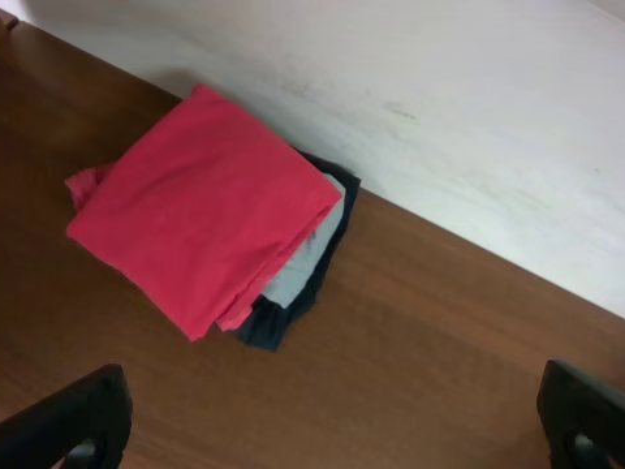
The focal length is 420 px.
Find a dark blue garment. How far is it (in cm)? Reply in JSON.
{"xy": [261, 332], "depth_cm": 48.8}
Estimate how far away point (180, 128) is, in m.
0.46
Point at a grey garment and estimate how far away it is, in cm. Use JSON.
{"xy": [287, 284], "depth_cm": 47.1}
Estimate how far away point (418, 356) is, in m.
0.56
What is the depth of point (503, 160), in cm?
48.6
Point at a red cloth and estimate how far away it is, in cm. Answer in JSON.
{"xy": [199, 214], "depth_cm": 44.5}
